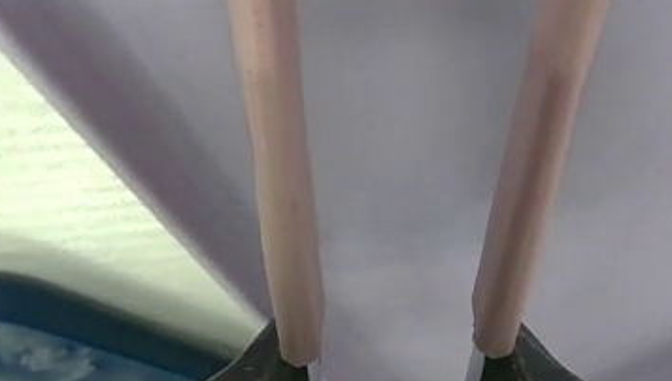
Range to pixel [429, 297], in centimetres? 17.4 centimetres
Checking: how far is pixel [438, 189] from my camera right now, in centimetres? 15.5 centimetres
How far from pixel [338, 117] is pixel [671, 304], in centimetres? 10.1 centimetres
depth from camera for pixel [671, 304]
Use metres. 0.189 metres
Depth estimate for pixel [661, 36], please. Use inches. 5.5 inches
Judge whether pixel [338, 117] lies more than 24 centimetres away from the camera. no
